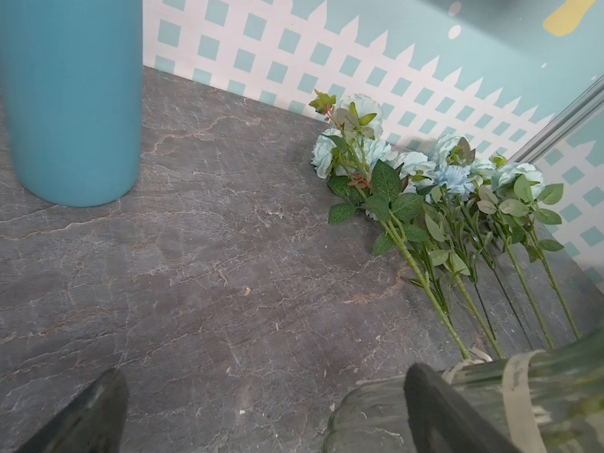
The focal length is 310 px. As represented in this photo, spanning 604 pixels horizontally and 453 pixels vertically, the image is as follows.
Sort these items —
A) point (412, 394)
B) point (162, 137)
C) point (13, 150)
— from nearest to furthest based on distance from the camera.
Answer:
1. point (412, 394)
2. point (13, 150)
3. point (162, 137)

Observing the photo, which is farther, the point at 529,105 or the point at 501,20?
the point at 529,105

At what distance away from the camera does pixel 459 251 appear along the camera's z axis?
18.40 inches

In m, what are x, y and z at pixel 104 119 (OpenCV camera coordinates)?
(-0.142, -0.072, 0.199)

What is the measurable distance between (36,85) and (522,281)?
0.64 m

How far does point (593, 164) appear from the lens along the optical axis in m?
0.73

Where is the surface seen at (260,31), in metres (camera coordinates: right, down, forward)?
(-0.067, -0.286, 0.460)

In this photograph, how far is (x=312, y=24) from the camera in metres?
0.47

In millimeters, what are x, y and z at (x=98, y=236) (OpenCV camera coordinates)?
(-173, 8, 239)

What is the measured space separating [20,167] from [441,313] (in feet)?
1.39

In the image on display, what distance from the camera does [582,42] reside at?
640mm

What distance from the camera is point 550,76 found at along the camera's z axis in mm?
683

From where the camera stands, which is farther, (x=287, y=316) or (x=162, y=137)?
(x=162, y=137)

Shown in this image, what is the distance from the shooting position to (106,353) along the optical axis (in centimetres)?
19.8

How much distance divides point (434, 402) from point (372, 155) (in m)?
0.41

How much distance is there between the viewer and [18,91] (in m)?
0.17

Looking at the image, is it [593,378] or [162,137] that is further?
[162,137]

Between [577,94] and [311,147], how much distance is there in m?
0.65

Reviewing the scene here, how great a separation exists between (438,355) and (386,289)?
0.08 metres

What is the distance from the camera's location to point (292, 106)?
0.57m

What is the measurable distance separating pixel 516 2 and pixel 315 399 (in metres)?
0.66

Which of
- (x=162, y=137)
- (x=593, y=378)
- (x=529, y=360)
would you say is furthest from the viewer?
(x=162, y=137)

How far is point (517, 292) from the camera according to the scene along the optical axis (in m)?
0.51
